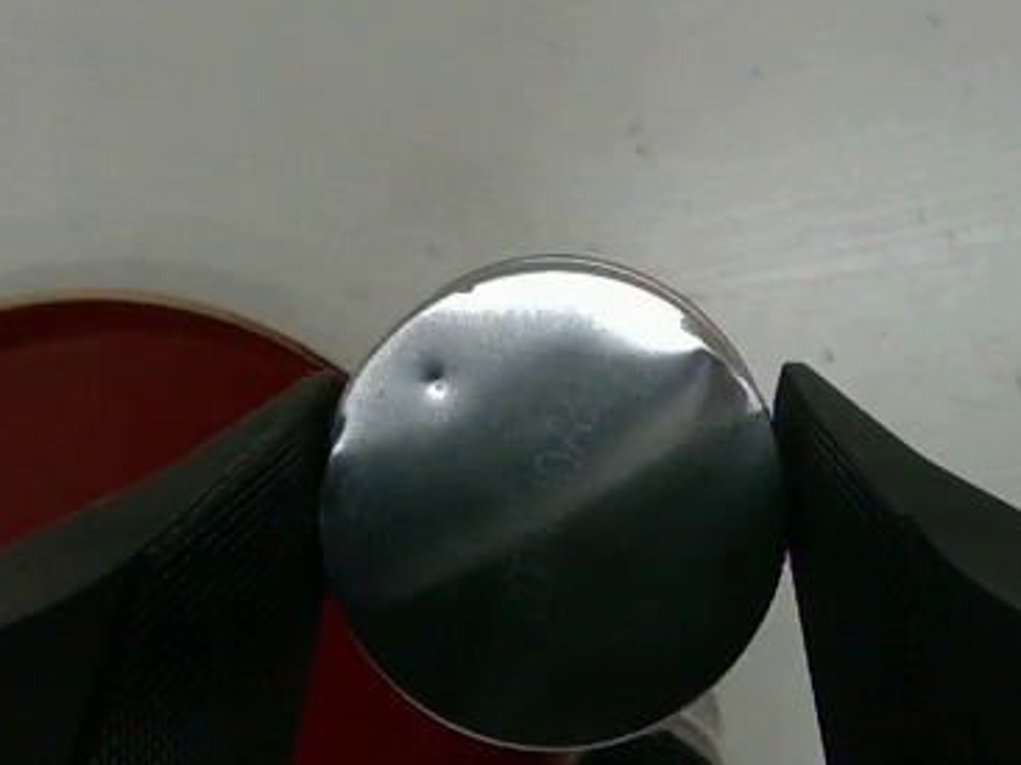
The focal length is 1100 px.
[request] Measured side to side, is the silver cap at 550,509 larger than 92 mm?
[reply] no
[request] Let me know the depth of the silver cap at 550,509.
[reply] 0.132 m
